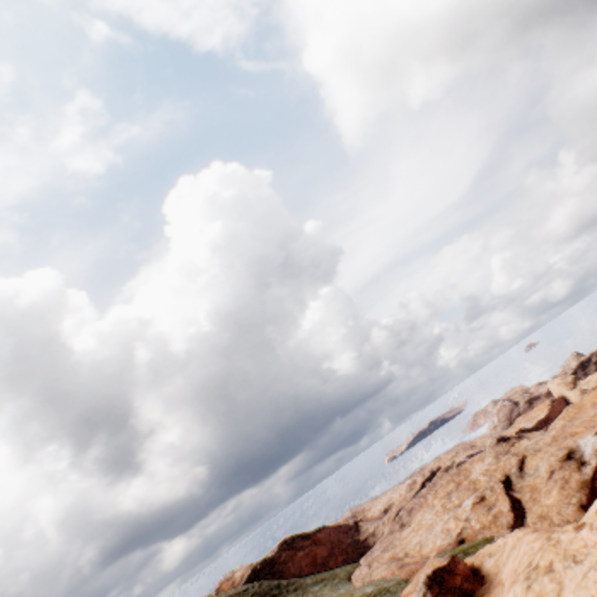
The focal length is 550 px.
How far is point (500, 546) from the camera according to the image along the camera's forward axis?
125 feet

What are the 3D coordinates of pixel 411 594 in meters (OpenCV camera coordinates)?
(8.04, 20.86, 35.82)

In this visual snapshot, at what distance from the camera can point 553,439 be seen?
196 feet

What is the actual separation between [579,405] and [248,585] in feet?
155

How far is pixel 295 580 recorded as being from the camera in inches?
2519

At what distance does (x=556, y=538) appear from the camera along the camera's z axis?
29.5m

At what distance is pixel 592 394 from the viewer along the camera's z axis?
6307cm

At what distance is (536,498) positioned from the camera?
160 ft

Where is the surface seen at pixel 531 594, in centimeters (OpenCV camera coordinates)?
(1270, 1622, 2695)

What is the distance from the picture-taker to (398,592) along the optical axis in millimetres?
41330

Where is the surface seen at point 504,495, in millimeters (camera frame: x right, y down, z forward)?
(20887, 20127, 51214)

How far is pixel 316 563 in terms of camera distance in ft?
251

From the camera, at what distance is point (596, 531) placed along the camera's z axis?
2615 cm
